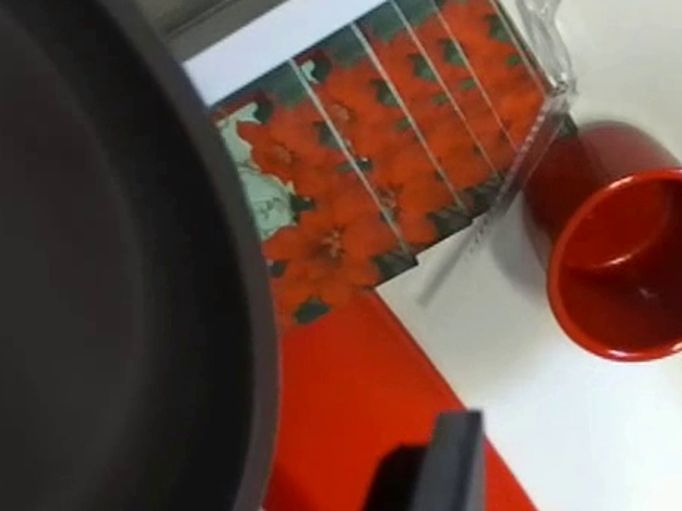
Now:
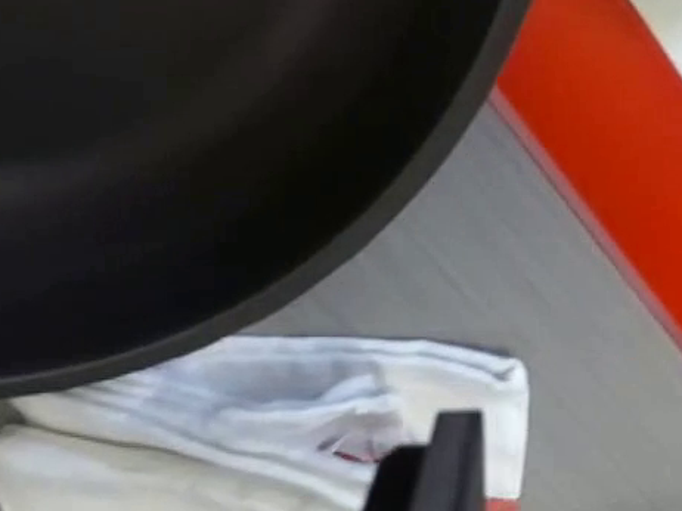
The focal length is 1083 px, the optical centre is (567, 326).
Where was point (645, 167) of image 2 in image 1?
hidden
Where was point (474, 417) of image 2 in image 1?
on the gripper
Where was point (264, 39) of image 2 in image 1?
out of view
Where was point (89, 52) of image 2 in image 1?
out of view
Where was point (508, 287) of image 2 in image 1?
out of view
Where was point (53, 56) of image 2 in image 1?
out of view
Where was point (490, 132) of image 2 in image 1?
out of view
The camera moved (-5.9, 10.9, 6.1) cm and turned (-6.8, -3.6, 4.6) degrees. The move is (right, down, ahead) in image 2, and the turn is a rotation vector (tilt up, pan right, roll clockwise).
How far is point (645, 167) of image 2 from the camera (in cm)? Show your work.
Match in image 1: hidden, so can't triangulate
Depth ≈ 52.6 cm
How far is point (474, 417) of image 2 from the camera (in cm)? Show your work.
Match in image 1: it moves with the camera, so can't triangulate
Depth ≈ 15.5 cm
